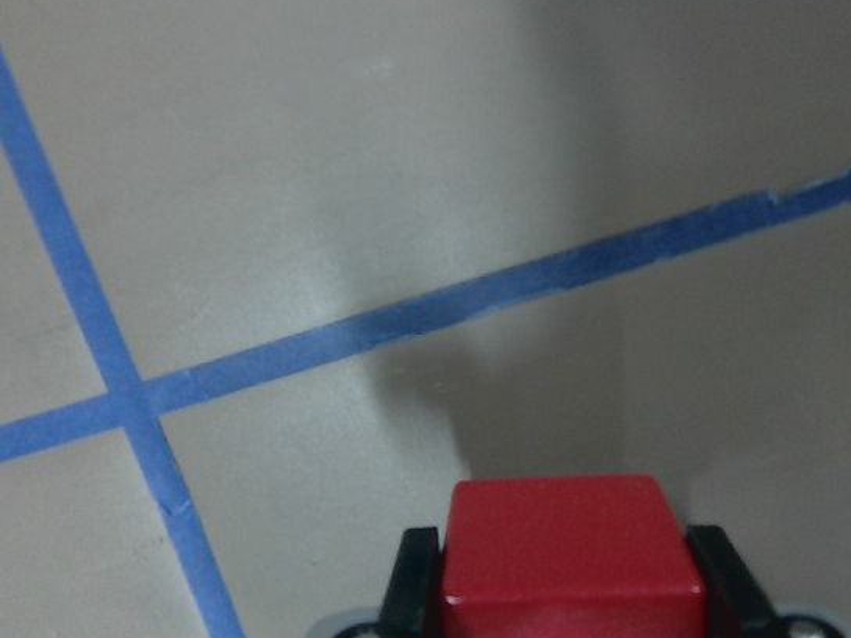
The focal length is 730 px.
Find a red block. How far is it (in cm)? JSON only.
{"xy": [571, 580], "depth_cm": 12.9}
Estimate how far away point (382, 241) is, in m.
0.187
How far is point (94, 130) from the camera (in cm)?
18.3
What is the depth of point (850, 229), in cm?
18.5
